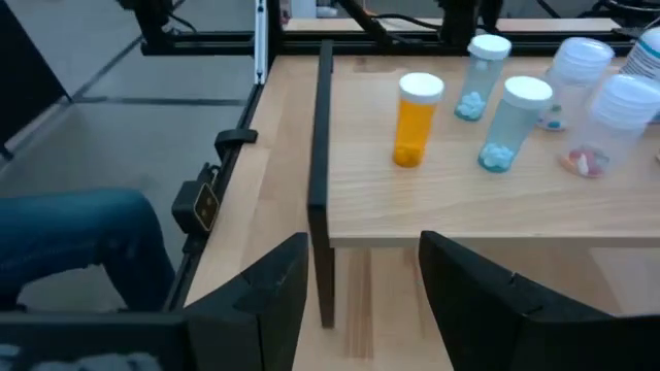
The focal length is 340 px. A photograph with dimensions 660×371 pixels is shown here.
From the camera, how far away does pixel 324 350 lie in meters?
0.290

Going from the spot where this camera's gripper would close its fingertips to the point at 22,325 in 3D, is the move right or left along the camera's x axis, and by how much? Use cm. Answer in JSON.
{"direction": "left", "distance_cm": 4.3}

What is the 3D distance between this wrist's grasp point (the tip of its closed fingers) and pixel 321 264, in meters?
0.115

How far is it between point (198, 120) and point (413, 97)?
1.883m

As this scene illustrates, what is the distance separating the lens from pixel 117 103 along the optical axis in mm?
2009

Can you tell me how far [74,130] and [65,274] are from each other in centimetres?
99.4

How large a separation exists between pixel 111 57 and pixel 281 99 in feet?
8.437

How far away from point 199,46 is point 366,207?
0.616 m

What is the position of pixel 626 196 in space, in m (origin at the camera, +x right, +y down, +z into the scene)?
(0.192, 0.006, 0.216)

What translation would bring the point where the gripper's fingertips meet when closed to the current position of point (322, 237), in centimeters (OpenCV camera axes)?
(-1.6, 1.1, 8.6)

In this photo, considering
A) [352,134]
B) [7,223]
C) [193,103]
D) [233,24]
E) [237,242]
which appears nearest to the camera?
[352,134]

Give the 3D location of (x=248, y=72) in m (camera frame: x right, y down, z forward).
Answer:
(-0.566, -0.767, 2.238)

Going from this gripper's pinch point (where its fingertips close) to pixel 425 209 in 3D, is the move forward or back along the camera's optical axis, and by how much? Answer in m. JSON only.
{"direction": "forward", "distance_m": 0.104}

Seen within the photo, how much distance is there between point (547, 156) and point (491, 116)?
5.6 cm

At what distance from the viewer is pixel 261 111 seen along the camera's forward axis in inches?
21.27

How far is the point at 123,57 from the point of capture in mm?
2447

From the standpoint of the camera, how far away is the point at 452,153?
0.249 m

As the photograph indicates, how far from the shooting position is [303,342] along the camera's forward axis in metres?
0.295

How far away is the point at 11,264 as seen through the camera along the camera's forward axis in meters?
0.576

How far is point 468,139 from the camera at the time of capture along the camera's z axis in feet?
0.850

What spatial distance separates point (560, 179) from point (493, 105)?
0.091 metres

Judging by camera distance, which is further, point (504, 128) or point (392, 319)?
point (392, 319)

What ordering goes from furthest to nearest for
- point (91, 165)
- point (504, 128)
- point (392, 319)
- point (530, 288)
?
point (91, 165) → point (392, 319) → point (504, 128) → point (530, 288)

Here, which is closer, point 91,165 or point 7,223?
point 7,223

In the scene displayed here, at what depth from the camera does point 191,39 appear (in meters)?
0.682

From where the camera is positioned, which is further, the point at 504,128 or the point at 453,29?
the point at 453,29

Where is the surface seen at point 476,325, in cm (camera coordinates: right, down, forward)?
(3.1, 3.0, 7.2)
